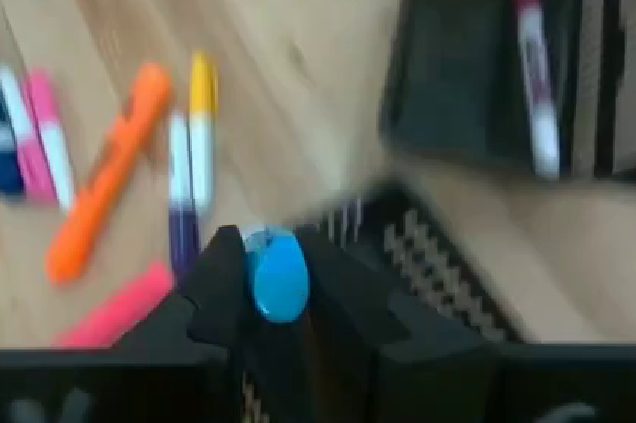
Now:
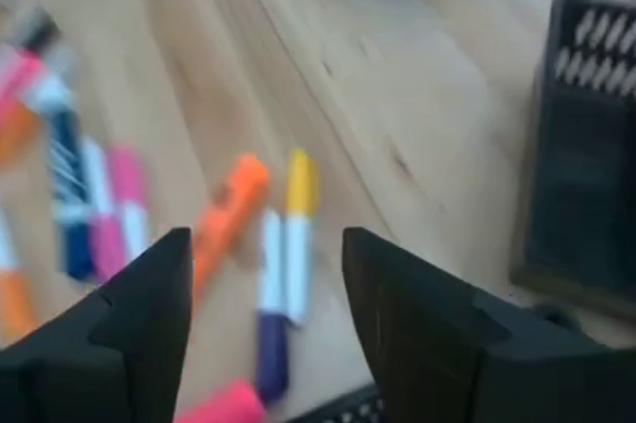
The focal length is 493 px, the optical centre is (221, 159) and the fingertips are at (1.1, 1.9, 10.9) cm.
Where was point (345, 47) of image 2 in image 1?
out of view
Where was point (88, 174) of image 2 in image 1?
[5, 100]
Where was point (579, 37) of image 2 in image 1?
out of view
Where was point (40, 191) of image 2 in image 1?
out of view
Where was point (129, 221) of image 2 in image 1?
[48, 140]
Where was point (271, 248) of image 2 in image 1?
[177, 149]
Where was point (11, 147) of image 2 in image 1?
out of view
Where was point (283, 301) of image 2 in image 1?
[191, 193]
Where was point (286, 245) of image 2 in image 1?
[191, 145]
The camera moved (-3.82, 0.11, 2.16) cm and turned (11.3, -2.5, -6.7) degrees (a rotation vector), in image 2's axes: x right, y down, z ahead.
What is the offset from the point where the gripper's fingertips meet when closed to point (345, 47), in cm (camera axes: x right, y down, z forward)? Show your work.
In image 1: out of view, so can't triangulate
Estimated depth ≈ 31.0 cm
Right of the camera = (x - centre x) · depth / focal length = (345 - 221) · 31.0 / 493 = 7.8 cm
Down from the camera = (y - centre y) · depth / focal length = (47 - 159) · 31.0 / 493 = -7.0 cm
Offset = (right, down, depth) - fingertips = (7.8, -7.0, 31.0) - (1.1, 1.9, 10.9) = (6.7, -8.9, 20.1) cm
Between the fingers? no
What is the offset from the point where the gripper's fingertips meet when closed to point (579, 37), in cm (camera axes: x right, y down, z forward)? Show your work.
In image 1: out of view, so can't triangulate
Estimated depth ≈ 25.1 cm
Right of the camera ≈ 18.5 cm
Down from the camera ≈ -6.3 cm
Offset = (right, down, depth) - fingertips = (18.5, -6.3, 25.1) - (1.1, 1.9, 10.9) = (17.4, -8.2, 14.2) cm
Between the fingers? no
